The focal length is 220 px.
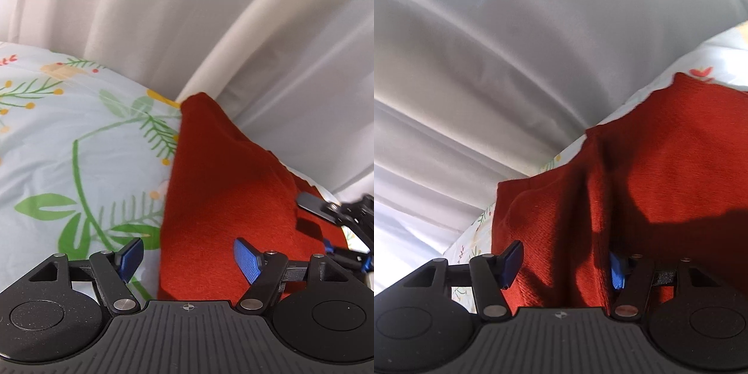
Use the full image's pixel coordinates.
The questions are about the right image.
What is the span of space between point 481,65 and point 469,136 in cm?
11.8

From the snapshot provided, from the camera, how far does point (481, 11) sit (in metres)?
0.20

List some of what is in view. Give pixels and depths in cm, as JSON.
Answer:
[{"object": "garment", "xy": [693, 170], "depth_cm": 13.5}]

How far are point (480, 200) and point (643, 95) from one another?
1.401 feet

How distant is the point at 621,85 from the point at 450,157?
0.34 metres

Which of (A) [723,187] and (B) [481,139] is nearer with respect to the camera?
(A) [723,187]

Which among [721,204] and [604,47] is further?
[604,47]

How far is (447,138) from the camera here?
36.0 centimetres

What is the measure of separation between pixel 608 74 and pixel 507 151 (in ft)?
0.69

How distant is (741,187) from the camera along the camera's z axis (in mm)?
105

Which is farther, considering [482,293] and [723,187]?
[723,187]

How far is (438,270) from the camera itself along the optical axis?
0.08 metres

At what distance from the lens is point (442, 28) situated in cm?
21.2

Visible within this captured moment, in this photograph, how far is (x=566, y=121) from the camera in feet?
1.22

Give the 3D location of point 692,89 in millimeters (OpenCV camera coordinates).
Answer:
(116, -88, 159)

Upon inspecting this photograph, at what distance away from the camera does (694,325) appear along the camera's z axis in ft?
0.14

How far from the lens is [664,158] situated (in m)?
0.16

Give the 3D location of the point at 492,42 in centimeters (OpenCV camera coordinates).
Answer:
(-9.2, -19.6, 24.6)
